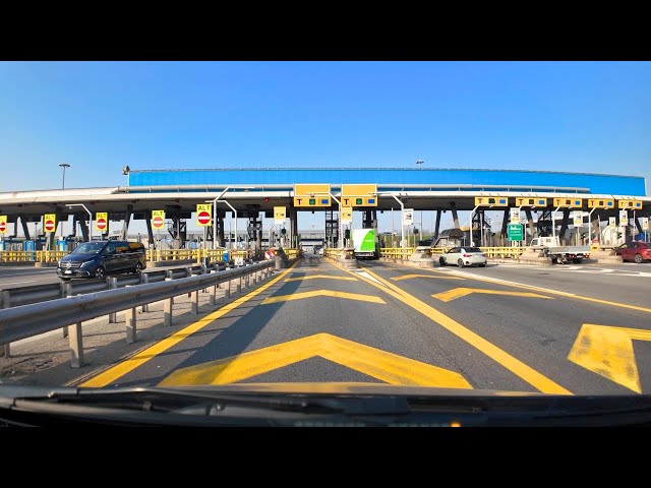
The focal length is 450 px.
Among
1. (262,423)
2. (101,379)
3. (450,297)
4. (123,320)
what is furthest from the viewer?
(450,297)

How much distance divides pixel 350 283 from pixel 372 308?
7329 millimetres

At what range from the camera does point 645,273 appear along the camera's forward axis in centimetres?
2139

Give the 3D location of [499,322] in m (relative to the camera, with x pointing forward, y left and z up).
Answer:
(8.59, -3.29, -1.49)

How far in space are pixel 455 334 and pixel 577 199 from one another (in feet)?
184

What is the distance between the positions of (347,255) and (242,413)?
31.5m

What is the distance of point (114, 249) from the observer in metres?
20.4

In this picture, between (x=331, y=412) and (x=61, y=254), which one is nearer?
(x=331, y=412)

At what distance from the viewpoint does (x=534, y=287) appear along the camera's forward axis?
15586mm

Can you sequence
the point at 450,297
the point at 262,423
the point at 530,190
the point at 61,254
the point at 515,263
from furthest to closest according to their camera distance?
1. the point at 530,190
2. the point at 61,254
3. the point at 515,263
4. the point at 450,297
5. the point at 262,423

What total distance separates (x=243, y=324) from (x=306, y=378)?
158 inches

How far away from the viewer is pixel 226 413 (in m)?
2.59

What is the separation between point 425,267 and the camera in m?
31.8

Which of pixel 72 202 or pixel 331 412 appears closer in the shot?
pixel 331 412

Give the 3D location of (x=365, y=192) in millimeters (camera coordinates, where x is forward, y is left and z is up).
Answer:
(50812, -4490, 5740)

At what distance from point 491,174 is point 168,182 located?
4356cm

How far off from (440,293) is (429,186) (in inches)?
1931

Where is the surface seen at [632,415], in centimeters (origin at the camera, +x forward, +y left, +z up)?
(268, -181, -101)

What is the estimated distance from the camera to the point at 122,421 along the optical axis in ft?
8.33

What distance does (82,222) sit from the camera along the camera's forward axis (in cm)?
6706

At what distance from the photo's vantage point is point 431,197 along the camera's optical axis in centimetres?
5641

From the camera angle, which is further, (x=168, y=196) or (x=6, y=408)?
(x=168, y=196)

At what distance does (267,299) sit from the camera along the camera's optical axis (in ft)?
42.8
